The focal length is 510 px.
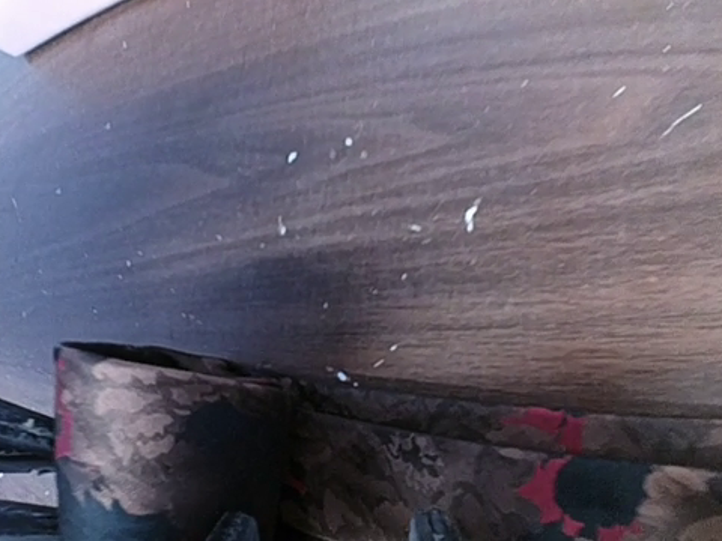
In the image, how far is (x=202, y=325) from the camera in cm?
16.8

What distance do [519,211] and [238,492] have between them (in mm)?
95

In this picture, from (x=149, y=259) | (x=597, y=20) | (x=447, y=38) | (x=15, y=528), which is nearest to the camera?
(x=15, y=528)

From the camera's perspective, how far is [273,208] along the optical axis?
0.167 meters

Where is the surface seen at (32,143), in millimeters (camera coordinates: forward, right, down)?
(281, -215, -84)

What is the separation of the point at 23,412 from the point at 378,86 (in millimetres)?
143

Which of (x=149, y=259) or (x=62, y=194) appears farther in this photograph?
(x=62, y=194)

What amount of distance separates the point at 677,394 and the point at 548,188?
0.061m

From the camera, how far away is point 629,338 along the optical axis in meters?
0.108

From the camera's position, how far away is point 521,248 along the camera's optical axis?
0.126 metres

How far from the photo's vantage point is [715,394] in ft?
0.313

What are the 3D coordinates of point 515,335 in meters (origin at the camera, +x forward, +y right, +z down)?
(0.121, 0.038, 0.016)

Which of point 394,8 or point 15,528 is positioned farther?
point 394,8

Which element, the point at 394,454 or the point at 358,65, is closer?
the point at 394,454

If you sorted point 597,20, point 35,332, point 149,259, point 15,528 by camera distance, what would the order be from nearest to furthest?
point 15,528
point 597,20
point 149,259
point 35,332

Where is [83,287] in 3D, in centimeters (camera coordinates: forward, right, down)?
(20.8, -12.6, 0.8)

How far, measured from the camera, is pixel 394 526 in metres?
0.112

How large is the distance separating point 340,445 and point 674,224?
0.100 meters

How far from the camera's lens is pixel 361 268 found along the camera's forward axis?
0.478ft

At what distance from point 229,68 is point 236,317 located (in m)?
0.108

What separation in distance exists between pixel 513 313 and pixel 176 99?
0.565 feet

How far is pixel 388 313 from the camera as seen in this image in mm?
139

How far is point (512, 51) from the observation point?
140 millimetres
